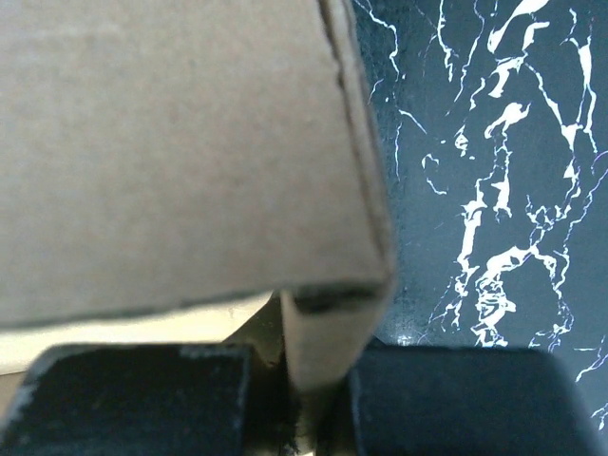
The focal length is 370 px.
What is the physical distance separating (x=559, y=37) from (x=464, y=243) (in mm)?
102

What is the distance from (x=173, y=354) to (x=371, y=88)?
0.151 m

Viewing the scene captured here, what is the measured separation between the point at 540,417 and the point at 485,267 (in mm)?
190

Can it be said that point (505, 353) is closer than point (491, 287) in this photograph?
Yes

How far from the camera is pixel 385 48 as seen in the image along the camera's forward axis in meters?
0.155

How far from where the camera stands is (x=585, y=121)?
0.179 meters

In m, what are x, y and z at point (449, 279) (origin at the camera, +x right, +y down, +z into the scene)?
(0.078, 0.026, 0.203)

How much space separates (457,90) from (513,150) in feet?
0.142

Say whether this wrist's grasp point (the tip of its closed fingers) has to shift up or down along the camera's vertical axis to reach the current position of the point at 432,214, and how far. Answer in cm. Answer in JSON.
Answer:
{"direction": "up", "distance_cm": 2.8}

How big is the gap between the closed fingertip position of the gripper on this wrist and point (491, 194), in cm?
10.9

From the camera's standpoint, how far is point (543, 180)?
18.8 centimetres

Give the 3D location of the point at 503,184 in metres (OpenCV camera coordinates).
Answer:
(0.098, -0.024, 0.186)

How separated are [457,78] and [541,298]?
13.9 cm

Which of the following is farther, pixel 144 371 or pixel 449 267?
pixel 449 267

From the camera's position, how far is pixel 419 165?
17.6cm

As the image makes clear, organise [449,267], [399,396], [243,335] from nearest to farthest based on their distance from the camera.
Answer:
[399,396] < [243,335] < [449,267]

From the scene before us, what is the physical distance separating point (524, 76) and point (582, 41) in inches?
1.13

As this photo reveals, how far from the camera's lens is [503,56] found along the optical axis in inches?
6.38

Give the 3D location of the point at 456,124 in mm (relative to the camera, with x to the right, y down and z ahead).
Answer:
(69, -49, 171)

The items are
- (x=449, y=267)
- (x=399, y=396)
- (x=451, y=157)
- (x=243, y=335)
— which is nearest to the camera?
(x=399, y=396)

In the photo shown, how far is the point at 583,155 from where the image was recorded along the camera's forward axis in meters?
0.186

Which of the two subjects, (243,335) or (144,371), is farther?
(243,335)

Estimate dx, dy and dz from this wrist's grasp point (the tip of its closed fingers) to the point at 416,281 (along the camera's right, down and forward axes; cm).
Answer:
(6.0, 0.7, 5.1)

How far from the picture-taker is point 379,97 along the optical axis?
161 mm

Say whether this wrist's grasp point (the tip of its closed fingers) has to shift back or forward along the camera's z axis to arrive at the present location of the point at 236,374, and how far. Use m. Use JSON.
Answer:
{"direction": "back", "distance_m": 0.116}

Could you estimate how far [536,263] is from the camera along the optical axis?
0.207 meters

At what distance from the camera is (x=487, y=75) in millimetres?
164
